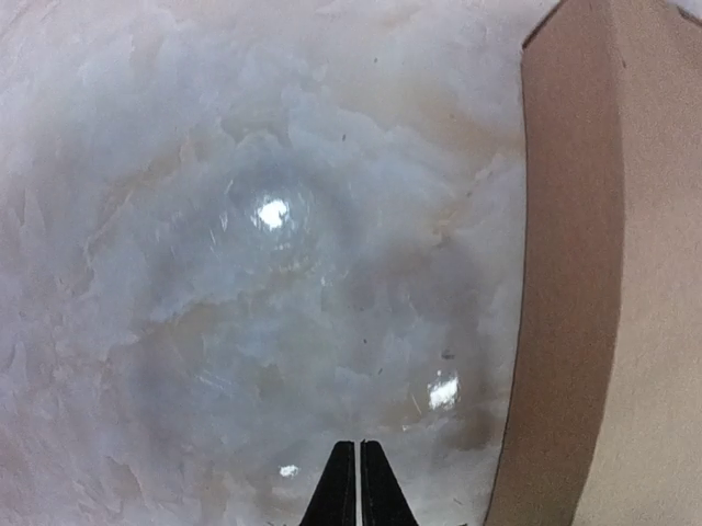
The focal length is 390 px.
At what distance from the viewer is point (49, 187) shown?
11.3cm

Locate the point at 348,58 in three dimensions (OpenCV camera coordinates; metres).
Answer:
(-0.001, -0.068, 0.116)

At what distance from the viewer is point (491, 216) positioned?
0.118 m

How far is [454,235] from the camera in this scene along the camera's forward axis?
0.117 meters

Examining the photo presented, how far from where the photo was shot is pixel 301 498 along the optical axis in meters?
0.116

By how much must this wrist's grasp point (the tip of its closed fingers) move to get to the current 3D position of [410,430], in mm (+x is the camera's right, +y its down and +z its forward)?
(18, 3, 23)

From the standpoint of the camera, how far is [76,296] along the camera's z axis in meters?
0.114

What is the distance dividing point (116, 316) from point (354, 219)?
87mm

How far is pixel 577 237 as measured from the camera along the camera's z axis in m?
0.084

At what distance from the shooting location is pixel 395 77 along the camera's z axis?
4.58 inches

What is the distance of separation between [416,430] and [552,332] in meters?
0.054

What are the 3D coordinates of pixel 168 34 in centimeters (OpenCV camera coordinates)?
(-6.7, -8.4, 11.4)

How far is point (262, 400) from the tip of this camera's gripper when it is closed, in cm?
3.7

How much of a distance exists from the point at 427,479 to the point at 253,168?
4.65 inches

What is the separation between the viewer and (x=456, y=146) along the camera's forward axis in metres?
0.117

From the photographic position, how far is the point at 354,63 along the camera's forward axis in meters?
0.116

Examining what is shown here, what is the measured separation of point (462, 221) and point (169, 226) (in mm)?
93

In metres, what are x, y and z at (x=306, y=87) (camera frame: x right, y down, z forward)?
(-0.015, -0.057, 0.116)

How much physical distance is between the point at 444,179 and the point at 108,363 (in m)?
0.130

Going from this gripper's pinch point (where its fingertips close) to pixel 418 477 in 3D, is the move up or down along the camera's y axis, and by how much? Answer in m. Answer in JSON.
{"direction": "down", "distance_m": 0.022}

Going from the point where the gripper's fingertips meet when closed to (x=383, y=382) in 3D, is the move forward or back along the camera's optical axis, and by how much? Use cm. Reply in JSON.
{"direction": "forward", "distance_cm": 2.3}

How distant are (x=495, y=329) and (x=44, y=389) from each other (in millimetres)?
170
